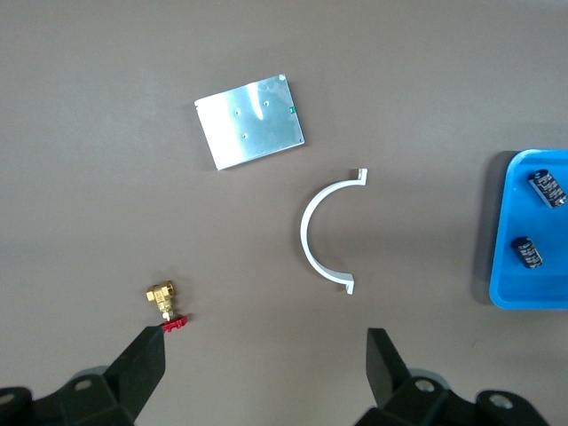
Along where the gripper points, the separation between its tips and the white curved bracket at column 343, row 279 is three hundred seventy-seven millimetres.
Relative to the gripper, the white curved bracket at column 343, row 279 is on the right.
